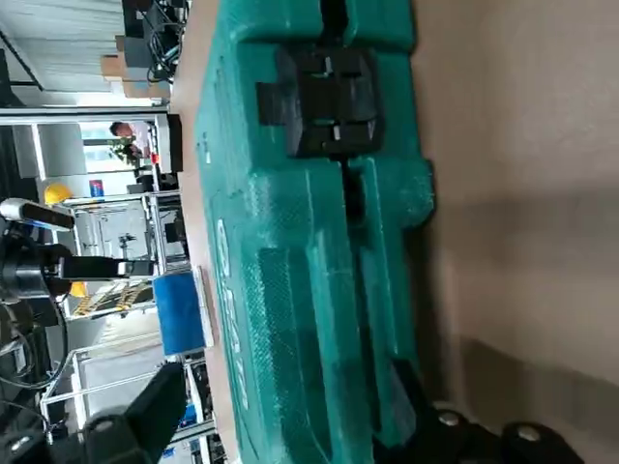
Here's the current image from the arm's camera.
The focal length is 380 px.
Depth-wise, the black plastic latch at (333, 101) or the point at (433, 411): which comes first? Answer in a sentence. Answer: Comparing the black plastic latch at (333, 101) with the point at (433, 411), the nearer to the camera is the point at (433, 411).
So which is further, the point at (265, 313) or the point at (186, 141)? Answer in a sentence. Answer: Of the point at (265, 313) and the point at (186, 141), the one sitting further away is the point at (186, 141).
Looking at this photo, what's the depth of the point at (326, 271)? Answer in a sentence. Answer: The point at (326, 271) lies at roughly 6.1 in from the camera.
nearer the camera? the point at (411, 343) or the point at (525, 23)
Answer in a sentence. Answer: Between the point at (411, 343) and the point at (525, 23), the one that comes first in depth is the point at (525, 23).
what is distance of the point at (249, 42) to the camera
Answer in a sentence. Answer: Relative to the camera, the point at (249, 42) sits at a depth of 6.1 in.
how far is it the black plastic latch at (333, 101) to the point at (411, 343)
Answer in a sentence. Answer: The vector from the black plastic latch at (333, 101) to the point at (411, 343) has a length of 4.4 in.
